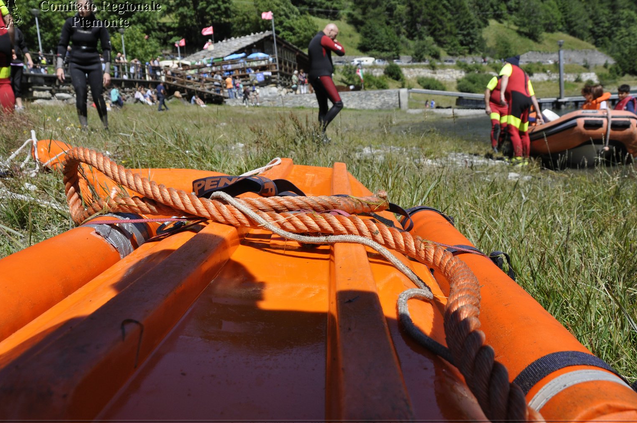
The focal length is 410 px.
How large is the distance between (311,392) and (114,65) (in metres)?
30.9

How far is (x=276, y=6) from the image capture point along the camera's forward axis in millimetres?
63801

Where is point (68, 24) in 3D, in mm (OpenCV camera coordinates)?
(-3169, -2372, 5261)

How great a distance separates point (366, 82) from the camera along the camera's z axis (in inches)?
1749

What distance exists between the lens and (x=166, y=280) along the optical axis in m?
1.14

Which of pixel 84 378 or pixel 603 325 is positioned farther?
pixel 603 325

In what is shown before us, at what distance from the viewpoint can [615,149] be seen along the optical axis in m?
8.02

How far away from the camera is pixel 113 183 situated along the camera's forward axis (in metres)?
2.48

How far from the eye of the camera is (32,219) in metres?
2.44

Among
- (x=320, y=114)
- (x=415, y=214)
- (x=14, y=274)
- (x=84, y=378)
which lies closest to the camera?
(x=84, y=378)

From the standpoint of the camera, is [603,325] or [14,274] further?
[603,325]

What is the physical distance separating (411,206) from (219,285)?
2134mm

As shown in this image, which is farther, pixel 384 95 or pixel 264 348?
pixel 384 95

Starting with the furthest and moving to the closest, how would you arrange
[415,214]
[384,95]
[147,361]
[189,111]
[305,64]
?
[305,64] > [384,95] > [189,111] > [415,214] > [147,361]

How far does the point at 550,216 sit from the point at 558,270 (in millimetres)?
1094

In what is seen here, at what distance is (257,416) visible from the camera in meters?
0.84

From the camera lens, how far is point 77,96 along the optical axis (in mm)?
5287

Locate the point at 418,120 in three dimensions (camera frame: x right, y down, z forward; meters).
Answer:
(4.96, -4.53, 20.47)

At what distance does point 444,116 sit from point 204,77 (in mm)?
19176

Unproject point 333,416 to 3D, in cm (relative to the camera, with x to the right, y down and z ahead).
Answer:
(3, 39, 79)

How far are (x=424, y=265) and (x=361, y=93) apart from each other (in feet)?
97.6

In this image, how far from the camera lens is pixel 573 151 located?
835cm

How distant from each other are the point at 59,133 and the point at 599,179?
5.46 meters
